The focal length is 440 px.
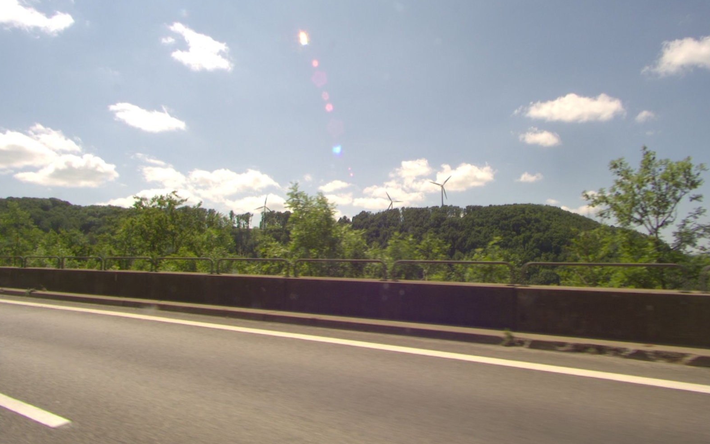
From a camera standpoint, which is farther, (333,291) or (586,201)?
(586,201)

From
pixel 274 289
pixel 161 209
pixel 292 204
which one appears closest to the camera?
pixel 274 289

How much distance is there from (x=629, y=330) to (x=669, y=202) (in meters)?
15.7

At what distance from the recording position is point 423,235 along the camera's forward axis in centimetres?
2206

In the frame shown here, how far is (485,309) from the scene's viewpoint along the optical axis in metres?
7.48

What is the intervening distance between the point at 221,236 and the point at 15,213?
13.9m

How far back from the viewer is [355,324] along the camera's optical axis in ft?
26.6

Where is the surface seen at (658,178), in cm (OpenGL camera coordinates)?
(1306, 181, -1864)

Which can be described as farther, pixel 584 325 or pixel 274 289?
pixel 274 289

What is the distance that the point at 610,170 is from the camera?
62.3 feet

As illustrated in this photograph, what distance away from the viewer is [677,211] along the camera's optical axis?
18412 millimetres

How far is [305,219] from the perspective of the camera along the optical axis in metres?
16.1

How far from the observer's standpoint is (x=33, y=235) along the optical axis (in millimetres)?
27882

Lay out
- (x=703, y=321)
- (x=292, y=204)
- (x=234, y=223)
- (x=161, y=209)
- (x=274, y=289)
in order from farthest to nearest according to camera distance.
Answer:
1. (x=161, y=209)
2. (x=234, y=223)
3. (x=292, y=204)
4. (x=274, y=289)
5. (x=703, y=321)

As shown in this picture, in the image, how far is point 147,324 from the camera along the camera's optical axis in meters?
9.06

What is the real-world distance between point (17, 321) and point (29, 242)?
871 inches

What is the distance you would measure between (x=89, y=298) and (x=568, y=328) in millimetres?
12429

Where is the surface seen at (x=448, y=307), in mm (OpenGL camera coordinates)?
(1696, -1488, -7843)

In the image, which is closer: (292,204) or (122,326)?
(122,326)

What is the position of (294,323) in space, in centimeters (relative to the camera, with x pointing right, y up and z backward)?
(-121, -196, -879)

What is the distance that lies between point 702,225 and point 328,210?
14.6 m

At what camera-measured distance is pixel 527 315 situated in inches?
281

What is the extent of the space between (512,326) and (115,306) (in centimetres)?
1012
